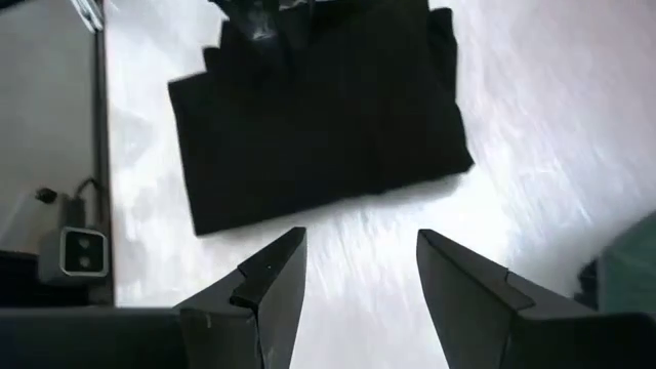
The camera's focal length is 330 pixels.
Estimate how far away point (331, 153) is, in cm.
30.1
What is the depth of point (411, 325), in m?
0.266
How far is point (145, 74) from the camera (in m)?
0.404
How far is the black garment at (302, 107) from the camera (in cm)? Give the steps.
Actual span ~ 27.8 cm
Endpoints: (177, 130), (455, 81)
Span in the image = sqrt((455 - 177)**2 + (130 - 81)**2) = 282 px
Depth = focal length * actual span / span in the image = 330 * 27.8 / 282 = 32.5 cm
